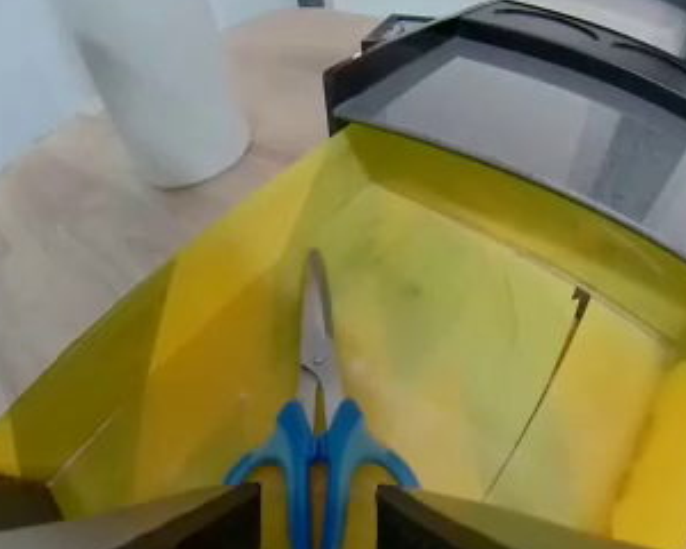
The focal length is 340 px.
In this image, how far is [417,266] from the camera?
171 millimetres

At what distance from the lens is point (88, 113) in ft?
1.24

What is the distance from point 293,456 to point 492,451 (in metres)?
0.08

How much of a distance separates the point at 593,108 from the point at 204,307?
223mm

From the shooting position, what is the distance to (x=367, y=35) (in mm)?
396

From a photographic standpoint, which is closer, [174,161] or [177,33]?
[177,33]

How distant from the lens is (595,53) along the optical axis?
0.18 meters

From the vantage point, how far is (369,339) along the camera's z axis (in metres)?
0.15

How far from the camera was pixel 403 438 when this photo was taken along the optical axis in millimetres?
123

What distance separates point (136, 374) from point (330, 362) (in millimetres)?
86

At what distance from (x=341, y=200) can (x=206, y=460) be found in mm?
148

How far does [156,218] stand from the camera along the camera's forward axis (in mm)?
220

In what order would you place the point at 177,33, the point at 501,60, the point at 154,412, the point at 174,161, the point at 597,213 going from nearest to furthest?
the point at 597,213
the point at 154,412
the point at 177,33
the point at 501,60
the point at 174,161

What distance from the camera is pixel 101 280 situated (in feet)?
0.62

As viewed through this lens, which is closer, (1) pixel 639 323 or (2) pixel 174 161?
(1) pixel 639 323

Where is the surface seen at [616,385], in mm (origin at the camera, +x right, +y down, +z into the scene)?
(120, 45, 125)

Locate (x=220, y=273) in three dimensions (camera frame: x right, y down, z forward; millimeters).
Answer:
(-54, -1, 147)

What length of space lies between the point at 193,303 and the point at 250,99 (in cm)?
26.1

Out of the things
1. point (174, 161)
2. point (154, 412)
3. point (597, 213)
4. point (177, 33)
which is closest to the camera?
point (597, 213)

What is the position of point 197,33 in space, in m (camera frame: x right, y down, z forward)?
(-0.086, -0.151, 0.183)

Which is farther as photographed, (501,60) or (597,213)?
(501,60)

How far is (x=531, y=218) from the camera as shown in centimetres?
14.6

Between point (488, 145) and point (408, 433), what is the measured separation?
0.12 m
